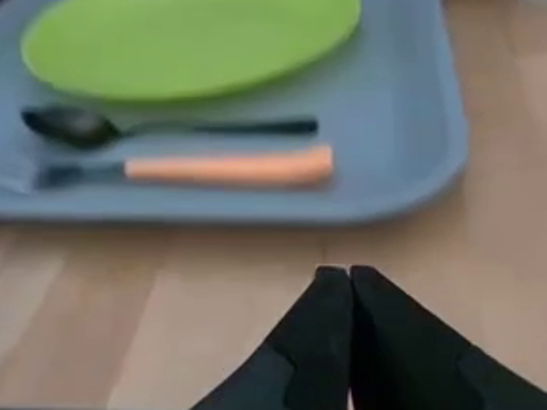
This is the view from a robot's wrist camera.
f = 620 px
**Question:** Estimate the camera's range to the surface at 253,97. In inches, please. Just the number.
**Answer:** 15.9

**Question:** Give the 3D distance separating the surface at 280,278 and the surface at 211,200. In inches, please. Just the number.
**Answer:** 2.6

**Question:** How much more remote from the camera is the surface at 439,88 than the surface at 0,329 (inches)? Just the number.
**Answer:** 2.7

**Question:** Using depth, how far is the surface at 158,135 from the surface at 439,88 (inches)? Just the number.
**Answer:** 6.6

